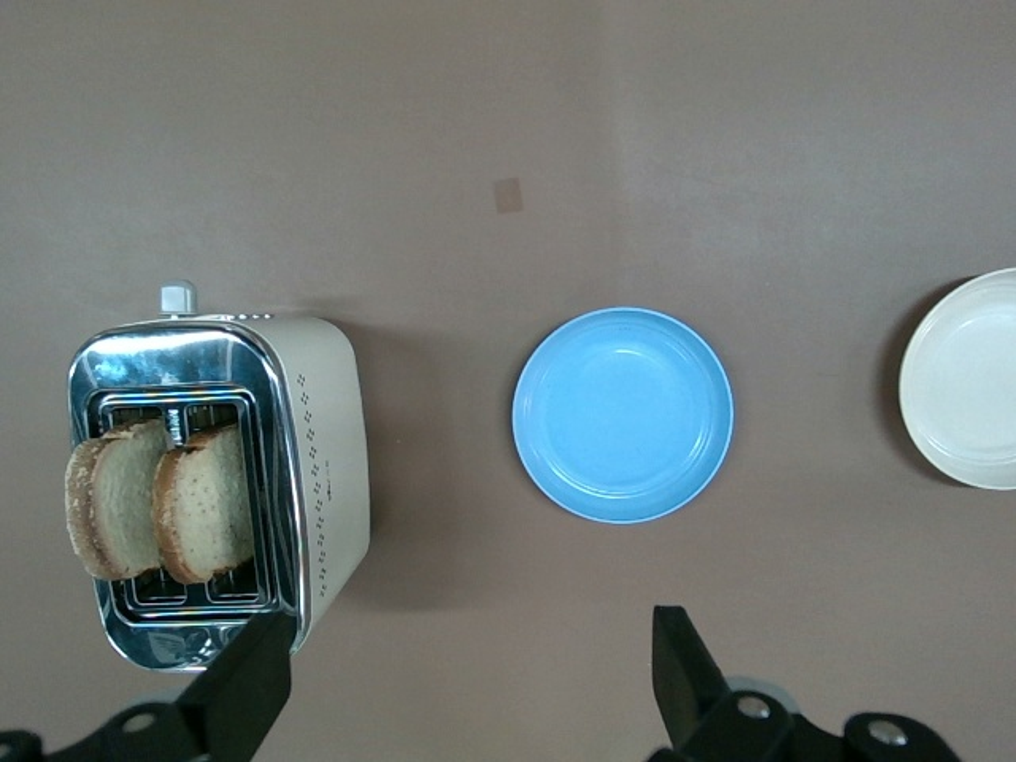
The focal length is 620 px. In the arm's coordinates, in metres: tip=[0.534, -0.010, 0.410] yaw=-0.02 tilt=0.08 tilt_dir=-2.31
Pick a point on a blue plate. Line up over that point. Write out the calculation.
Blue plate: at (623, 413)
Spot straight below the gripper: (524, 391)
Offset right in the picture ≈ 0.090 m
Offset up in the picture ≈ -0.023 m
Picture right, in the arm's axes = (cos(yaw), sin(yaw)) = (cos(-0.02), sin(-0.02)) = (1.000, -0.020)
Picture up, in the arm's axes = (-sin(yaw), cos(yaw)) = (0.020, 1.000)
Move = offset right * picture right + offset up * picture up = 0.090 * (1.000, -0.020) + (-0.023) * (0.020, 1.000) = (0.090, -0.025) m
New position = tip + move = (0.534, -0.010) + (0.090, -0.025) = (0.624, -0.035) m
Length of the move = sqrt(0.090^2 + (-0.025)^2) = 0.093 m
Lined up already (within 0.02 m)? 0.093 >= 0.02, so no
